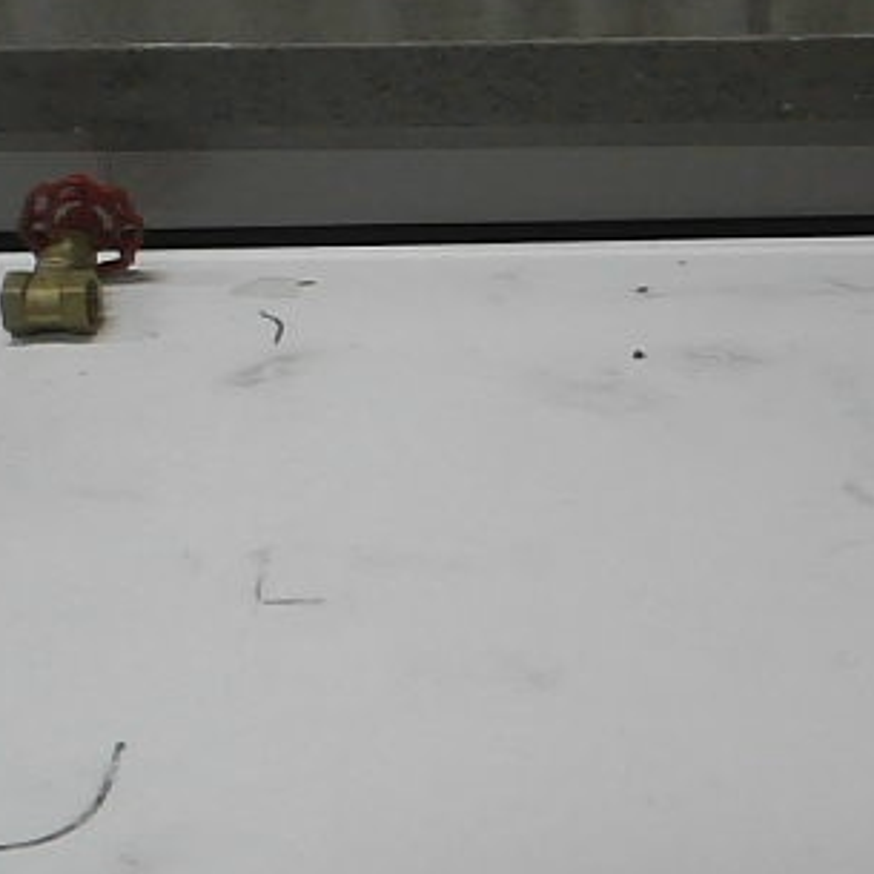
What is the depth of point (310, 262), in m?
0.64
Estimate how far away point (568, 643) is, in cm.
38.5
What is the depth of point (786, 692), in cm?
36.6
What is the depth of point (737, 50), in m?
0.62
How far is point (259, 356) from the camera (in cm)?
55.4
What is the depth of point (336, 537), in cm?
43.6
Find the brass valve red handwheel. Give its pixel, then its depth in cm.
(84, 233), 60.2 cm
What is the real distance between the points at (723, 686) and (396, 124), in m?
0.35
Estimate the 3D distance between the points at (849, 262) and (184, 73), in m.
0.31
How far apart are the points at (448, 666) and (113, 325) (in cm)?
26.8
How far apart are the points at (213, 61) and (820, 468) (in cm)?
32.9
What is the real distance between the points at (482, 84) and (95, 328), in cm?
19.6
